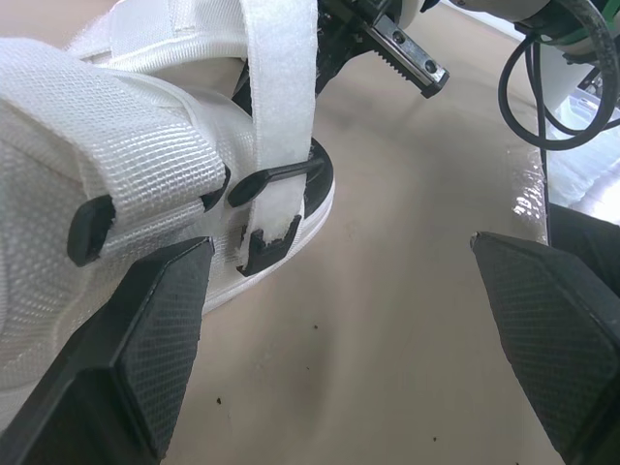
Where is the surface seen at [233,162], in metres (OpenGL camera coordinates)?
(-0.023, 0.019, -0.111)

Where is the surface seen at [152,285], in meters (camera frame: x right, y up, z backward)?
(-0.029, -0.010, -0.068)

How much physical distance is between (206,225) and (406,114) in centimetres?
23.7

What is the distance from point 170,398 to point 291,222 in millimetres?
69

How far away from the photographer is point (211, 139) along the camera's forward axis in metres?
0.109

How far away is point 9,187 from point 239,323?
9.1cm

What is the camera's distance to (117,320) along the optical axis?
6.1 cm

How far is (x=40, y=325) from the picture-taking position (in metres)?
0.078

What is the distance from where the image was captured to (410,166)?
0.254 meters

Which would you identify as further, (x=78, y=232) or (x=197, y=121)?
(x=197, y=121)

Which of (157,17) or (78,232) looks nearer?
(78,232)

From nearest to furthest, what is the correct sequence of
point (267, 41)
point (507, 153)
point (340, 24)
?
point (267, 41), point (340, 24), point (507, 153)

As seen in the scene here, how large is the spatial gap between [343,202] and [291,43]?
0.380 feet

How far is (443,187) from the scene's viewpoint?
24.8 cm

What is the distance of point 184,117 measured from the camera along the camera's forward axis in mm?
107

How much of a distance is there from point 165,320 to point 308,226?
0.105m

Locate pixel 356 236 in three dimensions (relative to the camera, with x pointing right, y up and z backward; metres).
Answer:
(0.021, -0.004, -0.194)

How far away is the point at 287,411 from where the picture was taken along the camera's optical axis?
128 mm

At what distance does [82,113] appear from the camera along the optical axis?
75mm

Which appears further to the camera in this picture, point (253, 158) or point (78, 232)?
point (253, 158)

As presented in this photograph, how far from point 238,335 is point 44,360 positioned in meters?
0.065

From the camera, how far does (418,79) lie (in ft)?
0.585

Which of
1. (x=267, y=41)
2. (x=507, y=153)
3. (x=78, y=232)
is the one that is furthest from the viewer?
(x=507, y=153)
